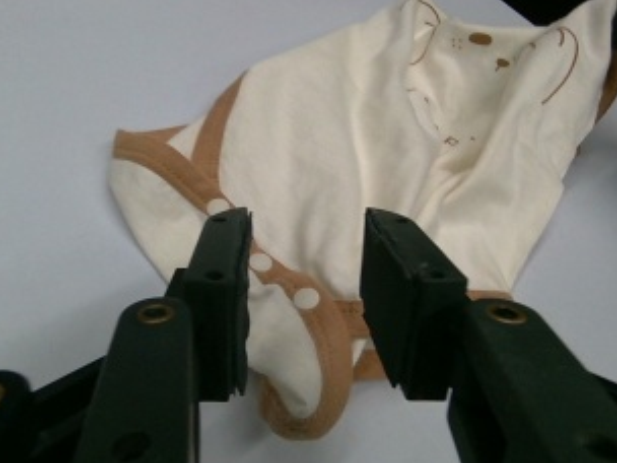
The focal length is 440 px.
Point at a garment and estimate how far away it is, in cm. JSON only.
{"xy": [376, 112], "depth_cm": 23.0}
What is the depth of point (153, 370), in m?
0.060
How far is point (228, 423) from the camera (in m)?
0.140
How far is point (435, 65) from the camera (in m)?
0.267
